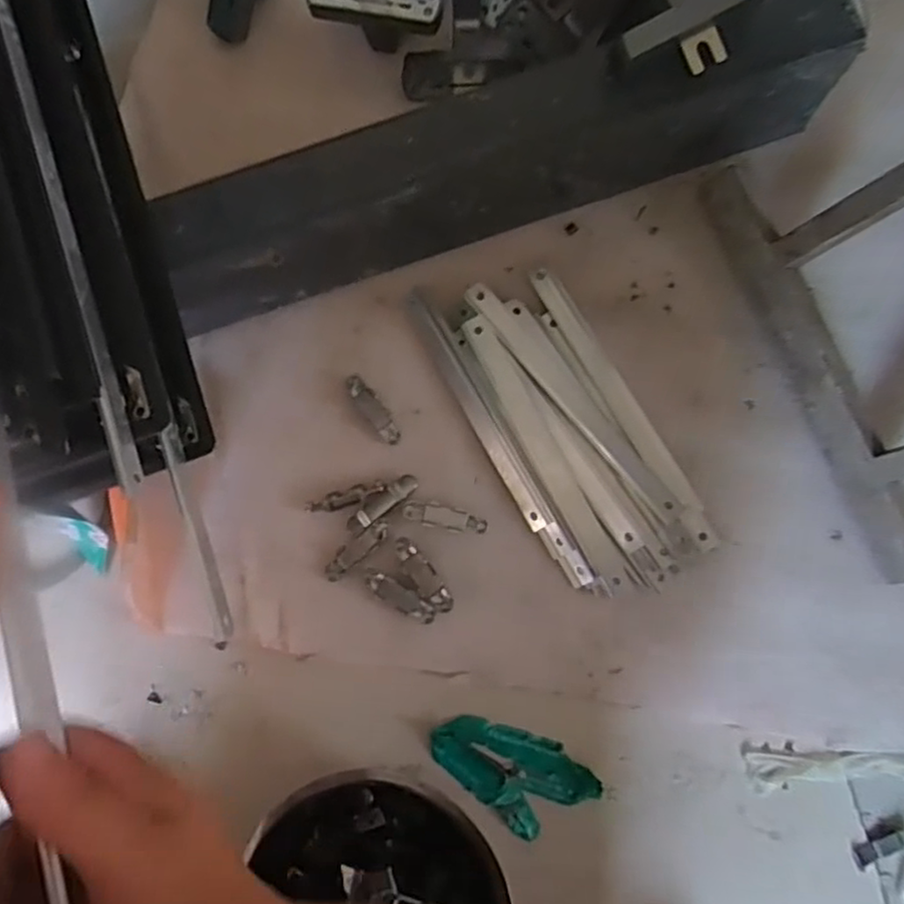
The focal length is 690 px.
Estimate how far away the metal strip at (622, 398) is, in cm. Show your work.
Edges: (531, 274), (709, 549)
True span ≈ 23.6 cm
Span in pixels = √((709 - 531)² + (549 - 274)²) = 328 px
Distance = focal length × true span / span in pixels = 690 × 23.6 / 328 = 49.6 cm
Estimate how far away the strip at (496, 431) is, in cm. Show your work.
Edges: (412, 293), (586, 591)
True span ≈ 25.1 cm
Span in pixels = √((586 - 412)² + (591 - 293)²) = 345 px
Distance = focal length × true span / span in pixels = 690 × 25.1 / 345 = 50.2 cm
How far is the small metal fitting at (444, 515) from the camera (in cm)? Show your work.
Edges: (402, 507), (487, 527)
True span ≈ 6.1 cm
Span in pixels = √((487 - 402)² + (527 - 507)²) = 87 px
Distance = focal length × true span / span in pixels = 690 × 6.1 / 87 = 48.4 cm
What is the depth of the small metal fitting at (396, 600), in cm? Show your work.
Edges: (365, 576), (433, 620)
True span ≈ 5.8 cm
Span in pixels = √((433 - 365)² + (620 - 576)²) = 81 px
Distance = focal length × true span / span in pixels = 690 × 5.8 / 81 = 49.4 cm
